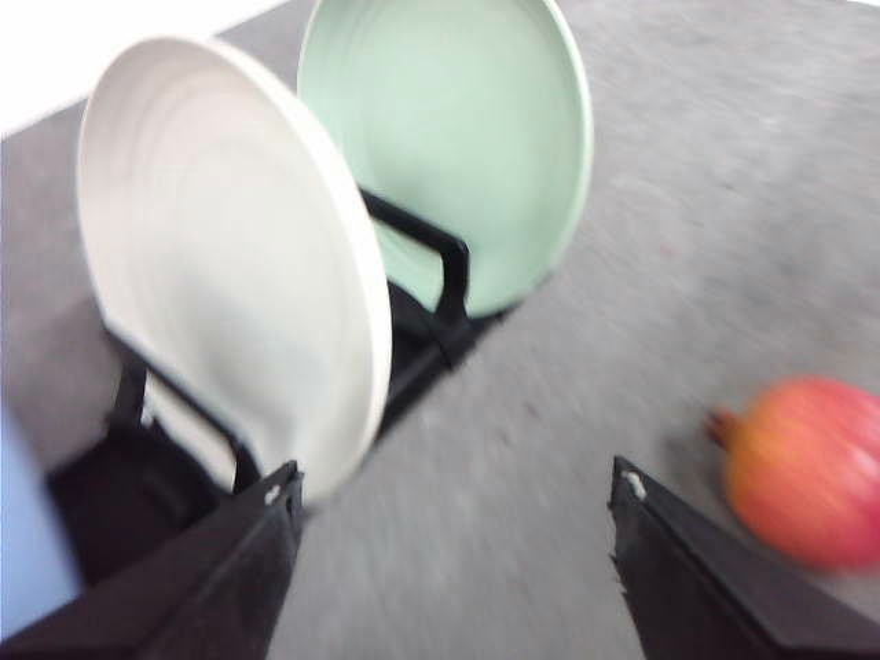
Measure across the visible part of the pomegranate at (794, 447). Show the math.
Actual size ≈ 7.6 cm
Edges: (794, 378), (794, 557)
Apparent size = 557 - 378 = 179 px
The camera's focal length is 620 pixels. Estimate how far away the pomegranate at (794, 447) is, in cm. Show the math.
Distance from the camera = focal length * actual size / apparent size = 620 * 7.6 / 179 = 26.3 cm
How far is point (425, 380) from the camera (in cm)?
35.5
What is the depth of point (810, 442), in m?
0.253
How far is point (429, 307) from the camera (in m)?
0.371
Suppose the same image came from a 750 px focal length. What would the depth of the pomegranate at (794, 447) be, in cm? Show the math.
Distance from the camera = focal length * actual size / apparent size = 750 * 7.6 / 179 = 31.8 cm
